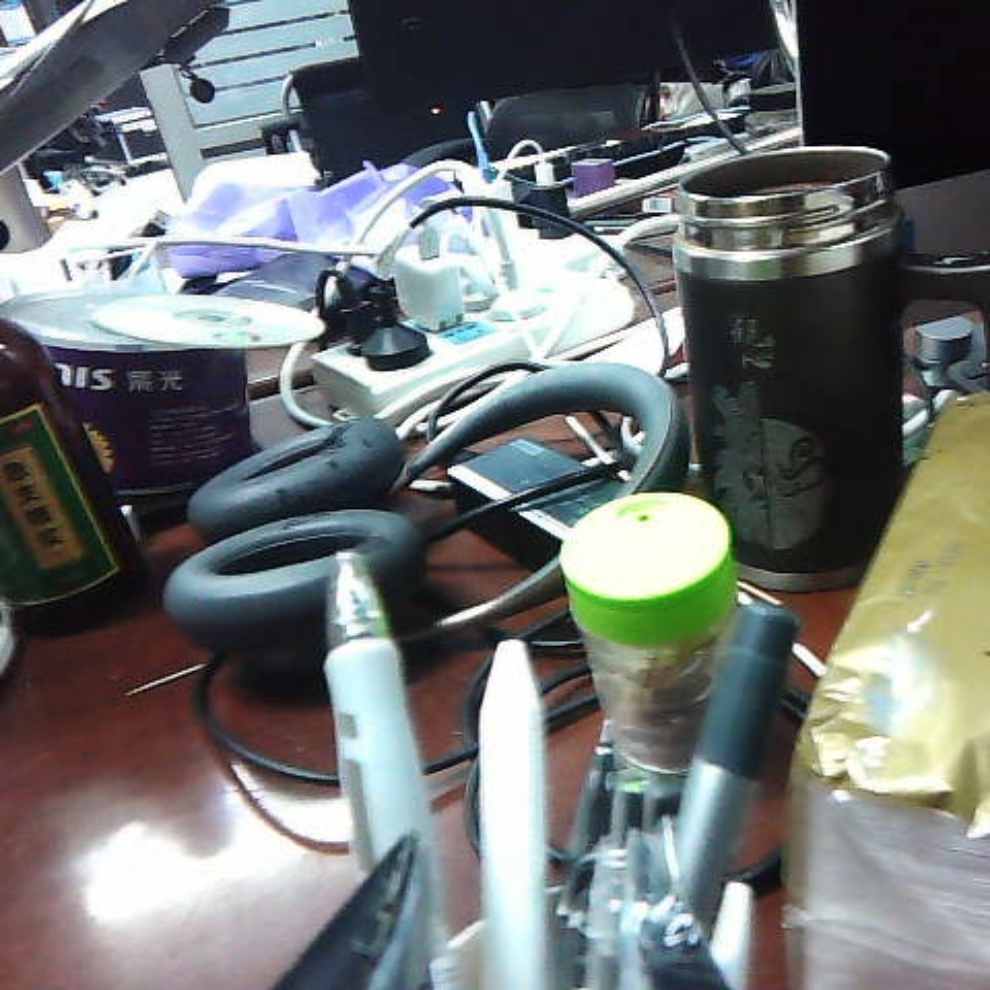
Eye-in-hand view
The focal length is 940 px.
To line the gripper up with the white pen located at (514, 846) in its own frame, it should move 0.2 inches to the left and 1.5 inches down.
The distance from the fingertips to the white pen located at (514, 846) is 2.0 inches.
